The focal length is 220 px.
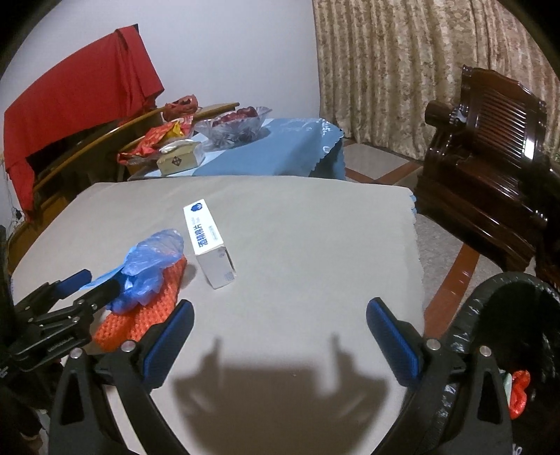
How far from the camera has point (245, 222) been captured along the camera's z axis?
30.5 cm

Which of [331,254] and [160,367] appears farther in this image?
[331,254]

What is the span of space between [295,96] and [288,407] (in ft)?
7.747

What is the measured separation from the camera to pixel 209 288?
0.743 ft

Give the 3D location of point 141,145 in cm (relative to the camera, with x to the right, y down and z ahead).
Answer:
(-49.1, -32.9, 58.9)

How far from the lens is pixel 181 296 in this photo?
8.69 inches

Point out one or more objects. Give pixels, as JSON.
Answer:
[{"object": "black-lined trash bin", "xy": [489, 315]}]

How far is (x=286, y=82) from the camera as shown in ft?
5.651

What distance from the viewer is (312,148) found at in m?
0.650

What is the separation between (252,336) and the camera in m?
0.180

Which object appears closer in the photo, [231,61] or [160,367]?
[160,367]

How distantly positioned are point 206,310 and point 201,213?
0.110 meters

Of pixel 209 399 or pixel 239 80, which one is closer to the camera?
pixel 209 399

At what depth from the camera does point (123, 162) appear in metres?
0.509

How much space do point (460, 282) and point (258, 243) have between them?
2.969ft

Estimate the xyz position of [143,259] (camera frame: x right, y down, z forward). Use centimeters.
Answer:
(-13.6, 2.1, 18.3)

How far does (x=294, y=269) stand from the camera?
0.233 metres

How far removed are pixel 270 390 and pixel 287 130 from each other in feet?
2.412
